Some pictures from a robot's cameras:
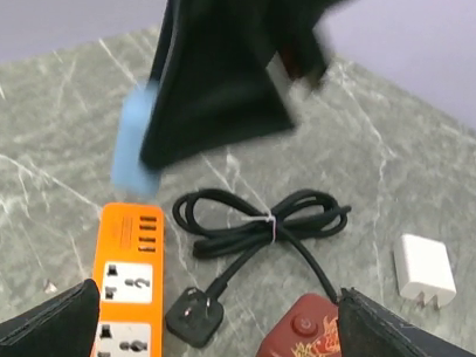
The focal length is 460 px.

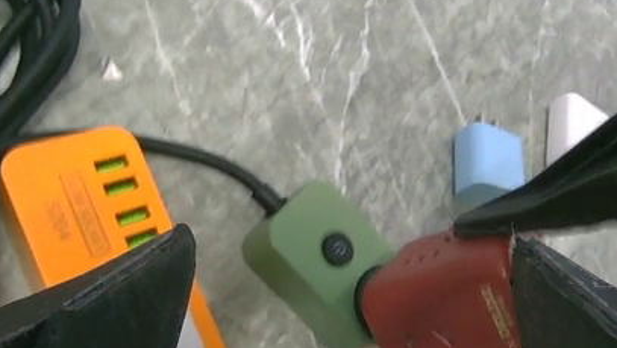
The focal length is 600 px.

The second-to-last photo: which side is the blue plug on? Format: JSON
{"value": "left"}
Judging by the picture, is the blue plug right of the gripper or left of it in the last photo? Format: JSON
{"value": "right"}
